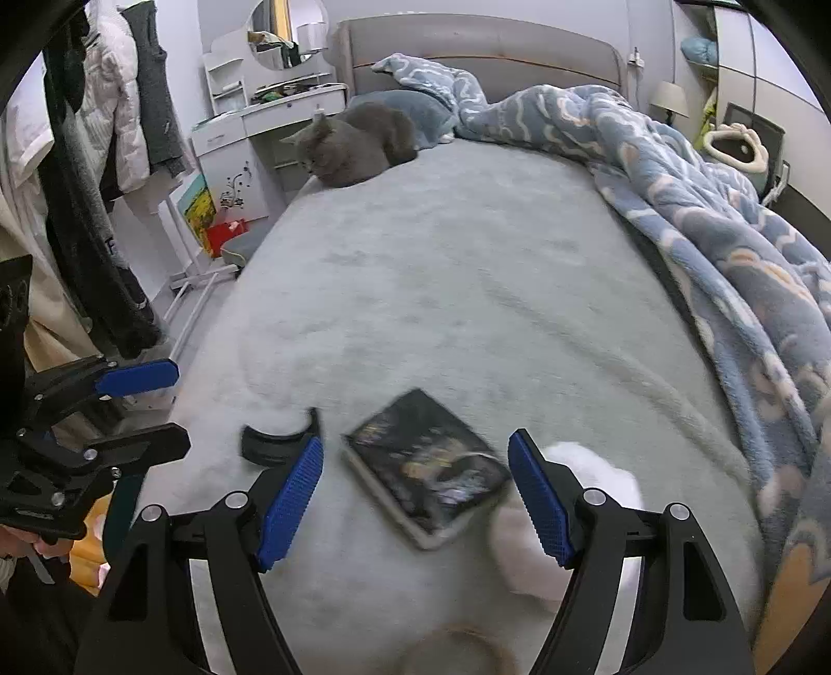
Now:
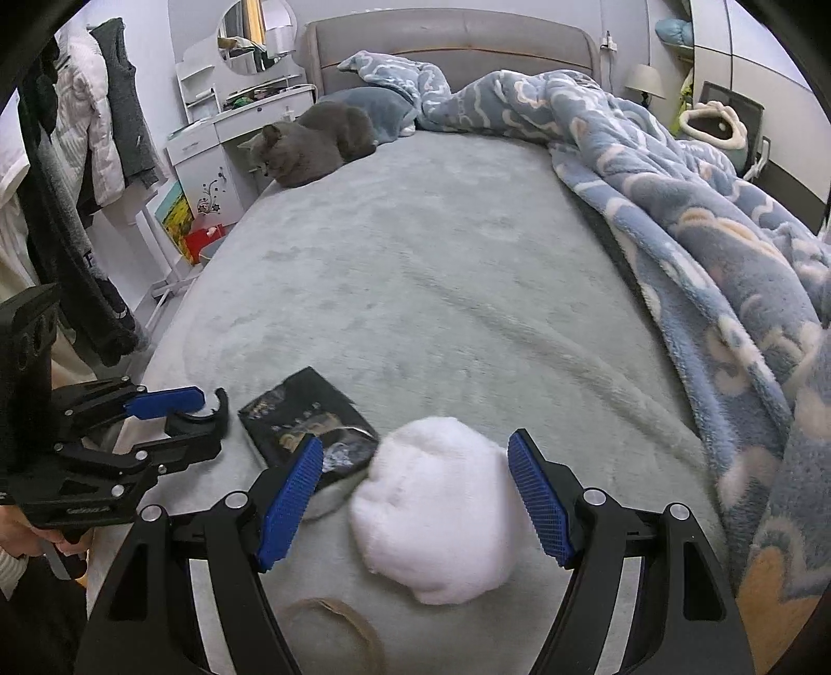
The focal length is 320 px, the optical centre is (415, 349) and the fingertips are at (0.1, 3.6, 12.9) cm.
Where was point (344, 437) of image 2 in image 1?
[476, 464]
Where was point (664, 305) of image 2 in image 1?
[717, 338]
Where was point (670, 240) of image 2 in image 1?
[721, 277]
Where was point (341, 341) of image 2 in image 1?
[435, 358]
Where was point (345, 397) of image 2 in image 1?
[461, 421]
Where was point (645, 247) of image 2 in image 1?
[701, 282]
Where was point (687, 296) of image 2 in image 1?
[737, 332]
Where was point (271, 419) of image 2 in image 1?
[386, 444]
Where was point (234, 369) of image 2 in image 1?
[316, 383]
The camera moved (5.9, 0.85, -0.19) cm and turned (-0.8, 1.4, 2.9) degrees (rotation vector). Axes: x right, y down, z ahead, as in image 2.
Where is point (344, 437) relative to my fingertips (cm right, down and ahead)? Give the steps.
Same point in image 1: (476, 464)
Lens distortion: small
Without the rotation = (476, 464) rotated by (0.8, -1.4, -2.9) degrees = (473, 455)
Disparity in x = 473 − 344 = 129 px
Pixels from centre = 473 − 415 = 58 px
Depth = (focal length × move right − pixels from centre × move ahead) ÷ disparity = (320 × 5.9 − 58 × (-0.19)) ÷ 129 = (1888 − (-11.02)) ÷ 129 = 1899.02 ÷ 129 = 14.7 cm
Right of the camera ≈ -3.4 cm
Down from the camera ≈ 4.2 cm
From the fingertips = (right, down, depth) − fingertips = (-3.4, 4.2, 14.7) − (0.1, 3.6, 12.9) = (-3.5, 0.6, 1.8) cm
Between the fingers? no
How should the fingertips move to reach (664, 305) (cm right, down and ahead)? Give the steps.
Same point in image 1: (717, 338)
Lens distortion: too large to triangulate
Estimated depth ≈ 18.2 cm
Right of the camera ≈ 18.5 cm
Down from the camera ≈ -3.3 cm
From the fingertips = (right, down, depth) − fingertips = (18.5, -3.3, 18.2) − (0.1, 3.6, 12.9) = (18.4, -6.9, 5.3) cm
Between the fingers? no
